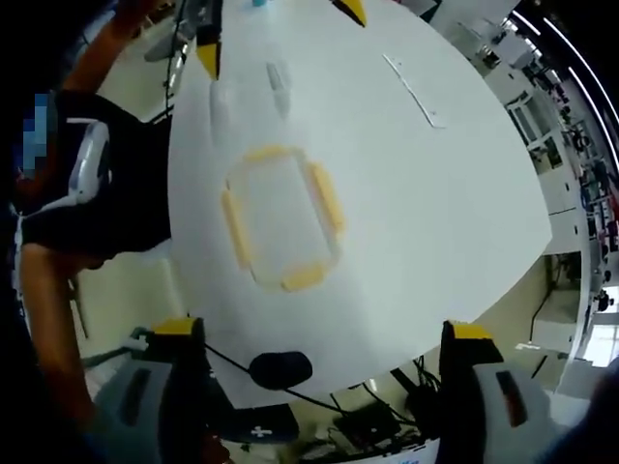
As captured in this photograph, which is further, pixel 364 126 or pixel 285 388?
pixel 364 126

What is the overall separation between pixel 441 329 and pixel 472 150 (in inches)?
16.94

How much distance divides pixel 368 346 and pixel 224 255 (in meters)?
0.269

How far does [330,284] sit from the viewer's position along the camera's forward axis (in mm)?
297

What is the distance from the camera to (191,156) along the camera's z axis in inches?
11.73

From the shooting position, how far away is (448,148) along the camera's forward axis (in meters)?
0.364

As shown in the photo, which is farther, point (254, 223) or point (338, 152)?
point (338, 152)

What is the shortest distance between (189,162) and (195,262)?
0.588 ft

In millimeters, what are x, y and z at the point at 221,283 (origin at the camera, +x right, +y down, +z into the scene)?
(-149, 74, 279)

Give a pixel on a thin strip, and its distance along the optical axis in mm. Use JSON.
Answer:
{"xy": [413, 93], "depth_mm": 379}

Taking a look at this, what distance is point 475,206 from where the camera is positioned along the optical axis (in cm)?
35.2

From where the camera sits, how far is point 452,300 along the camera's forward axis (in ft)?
1.040

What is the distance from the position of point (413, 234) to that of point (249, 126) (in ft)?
1.148

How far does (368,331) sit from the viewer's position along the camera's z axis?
29.4 cm

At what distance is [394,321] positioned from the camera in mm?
300

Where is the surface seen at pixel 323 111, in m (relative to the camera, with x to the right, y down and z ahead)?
(0.007, -0.235, 0.338)

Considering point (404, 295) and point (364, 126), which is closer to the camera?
point (404, 295)

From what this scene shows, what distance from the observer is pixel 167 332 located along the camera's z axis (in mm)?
68
